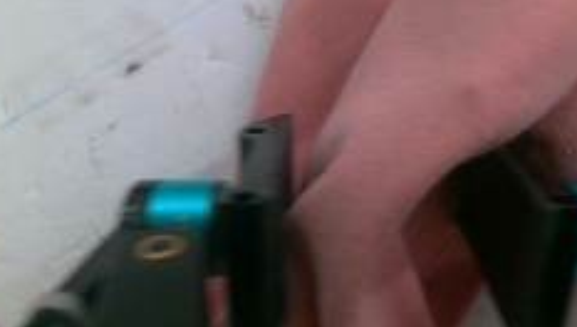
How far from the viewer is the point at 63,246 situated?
0.115m

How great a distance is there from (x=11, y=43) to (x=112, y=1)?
2.6 centimetres

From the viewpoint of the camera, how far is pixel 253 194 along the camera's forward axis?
0.078 meters

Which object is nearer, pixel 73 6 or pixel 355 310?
pixel 355 310

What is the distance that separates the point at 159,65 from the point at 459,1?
0.077m

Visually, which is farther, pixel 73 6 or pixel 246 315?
pixel 73 6

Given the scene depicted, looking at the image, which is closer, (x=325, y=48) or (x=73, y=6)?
(x=325, y=48)

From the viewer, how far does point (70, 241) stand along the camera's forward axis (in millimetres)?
116

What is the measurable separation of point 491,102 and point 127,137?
8.2 centimetres

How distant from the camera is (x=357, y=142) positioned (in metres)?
0.077

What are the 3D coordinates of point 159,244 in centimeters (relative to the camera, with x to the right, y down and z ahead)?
(-1.7, 1.1, 7.4)

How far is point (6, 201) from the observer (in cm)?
11.9

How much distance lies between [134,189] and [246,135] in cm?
2.1

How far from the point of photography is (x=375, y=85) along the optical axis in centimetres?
8.0

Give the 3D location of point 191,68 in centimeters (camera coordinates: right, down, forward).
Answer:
(-2.3, -2.3, 13.0)

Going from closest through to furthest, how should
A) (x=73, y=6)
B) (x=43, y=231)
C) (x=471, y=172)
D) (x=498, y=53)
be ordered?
(x=498, y=53) → (x=471, y=172) → (x=43, y=231) → (x=73, y=6)

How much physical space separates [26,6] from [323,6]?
0.257 feet

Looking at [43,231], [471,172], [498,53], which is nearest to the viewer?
[498,53]

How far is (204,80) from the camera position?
128 mm

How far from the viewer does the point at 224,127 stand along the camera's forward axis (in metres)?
0.124

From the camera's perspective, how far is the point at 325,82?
105mm

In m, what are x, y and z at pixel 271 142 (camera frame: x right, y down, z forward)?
(-0.003, -0.004, 0.091)

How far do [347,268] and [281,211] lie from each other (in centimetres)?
1.3
